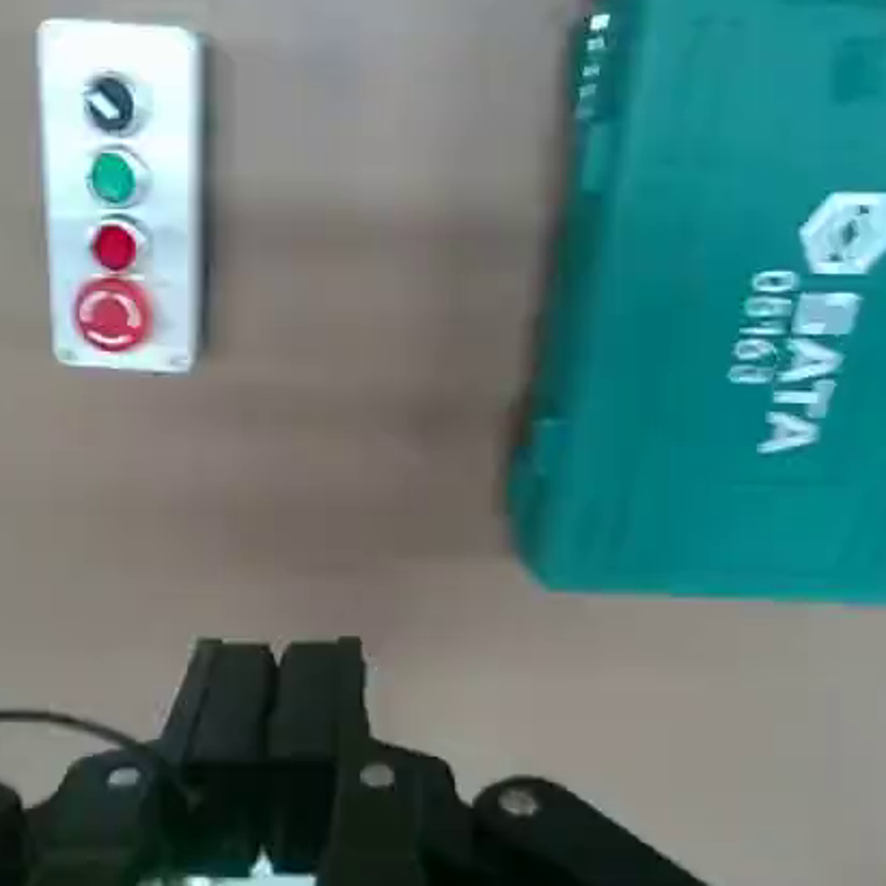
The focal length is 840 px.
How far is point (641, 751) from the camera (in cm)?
64.1
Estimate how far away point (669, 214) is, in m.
0.410
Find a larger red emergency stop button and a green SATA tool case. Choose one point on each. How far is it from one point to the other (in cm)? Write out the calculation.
Larger red emergency stop button: pixel (113, 305), depth ≈ 41.8 cm
Green SATA tool case: pixel (779, 324), depth ≈ 43.2 cm
Difference in the image plane ≈ 34.3 cm
Depth difference = 43.2 - 41.8 = 1.4 cm
Distance = sqrt(difference in the image plane^2 + depth difference^2) = sqrt(34.3^2 + 1.4^2) = 34.3 cm
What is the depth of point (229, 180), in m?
0.471
